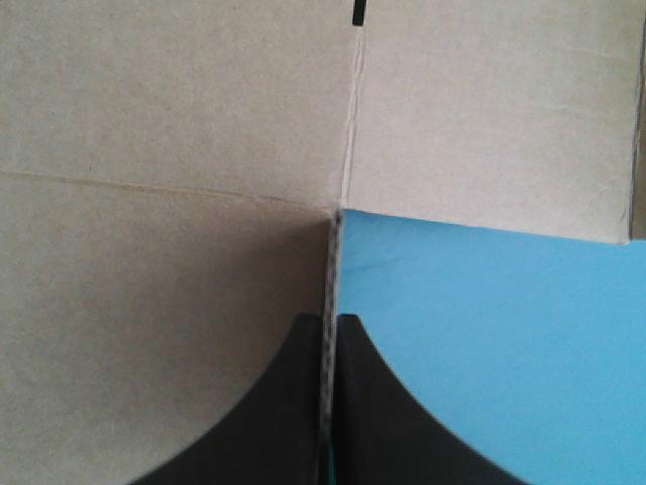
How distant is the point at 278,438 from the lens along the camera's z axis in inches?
2.76

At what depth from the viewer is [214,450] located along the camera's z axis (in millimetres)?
66

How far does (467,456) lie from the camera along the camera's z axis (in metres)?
0.066

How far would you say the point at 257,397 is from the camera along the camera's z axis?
8.2cm

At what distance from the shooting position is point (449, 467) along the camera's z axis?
0.207ft

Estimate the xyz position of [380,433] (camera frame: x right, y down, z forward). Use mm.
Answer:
(8, 31, 72)

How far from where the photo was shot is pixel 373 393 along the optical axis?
8.4cm

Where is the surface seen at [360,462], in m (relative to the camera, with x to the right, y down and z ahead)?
(0.005, 0.032, 0.065)

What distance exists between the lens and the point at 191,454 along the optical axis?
0.216 ft

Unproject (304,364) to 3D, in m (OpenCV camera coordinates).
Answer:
(-0.003, 0.027, 0.093)

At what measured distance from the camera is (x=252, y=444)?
6.8cm

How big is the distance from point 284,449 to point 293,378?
21 mm

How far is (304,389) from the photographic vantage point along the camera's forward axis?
0.085 m
